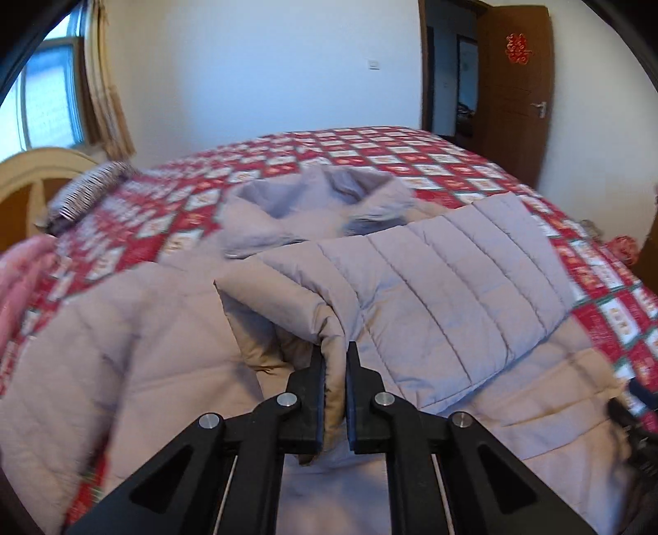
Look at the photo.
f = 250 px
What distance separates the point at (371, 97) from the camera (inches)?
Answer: 60.8 inches.
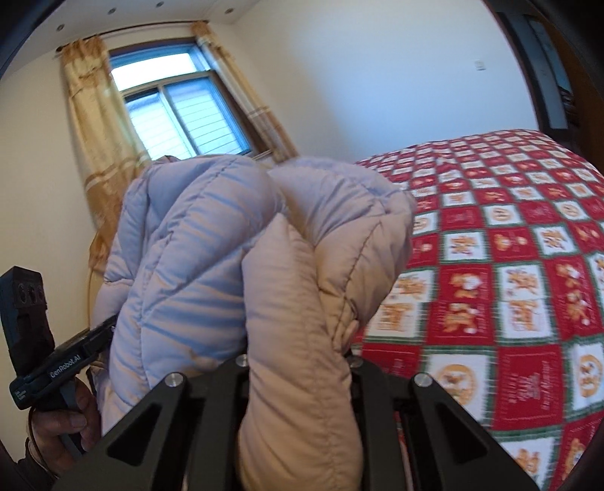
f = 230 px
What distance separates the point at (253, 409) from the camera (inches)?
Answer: 2.4 inches.
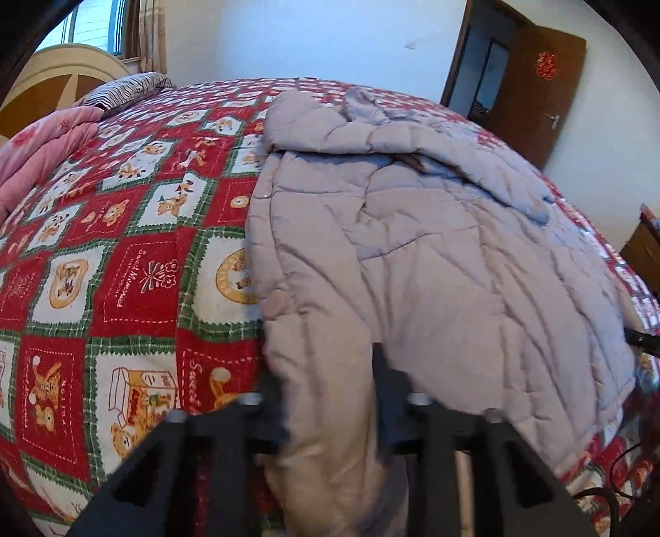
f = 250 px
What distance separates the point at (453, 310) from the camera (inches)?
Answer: 5.1 inches.
